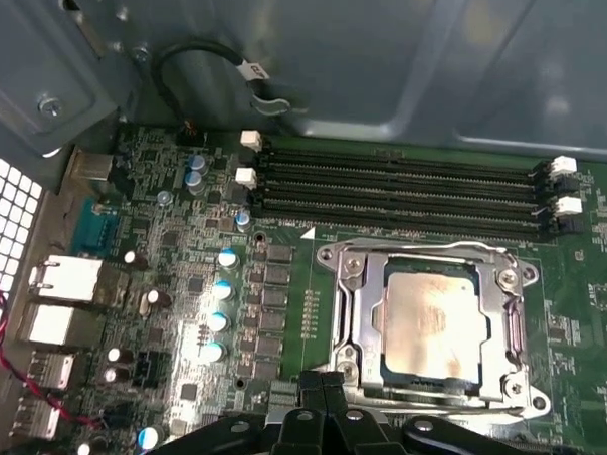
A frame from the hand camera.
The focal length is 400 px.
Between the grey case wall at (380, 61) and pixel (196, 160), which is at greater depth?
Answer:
pixel (196, 160)
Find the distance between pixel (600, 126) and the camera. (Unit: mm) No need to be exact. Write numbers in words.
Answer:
one hundred eighty-two millimetres
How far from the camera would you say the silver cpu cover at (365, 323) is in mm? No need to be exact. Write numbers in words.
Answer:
one hundred seventy-one millimetres
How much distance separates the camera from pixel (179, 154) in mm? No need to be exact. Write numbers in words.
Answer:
two hundred five millimetres
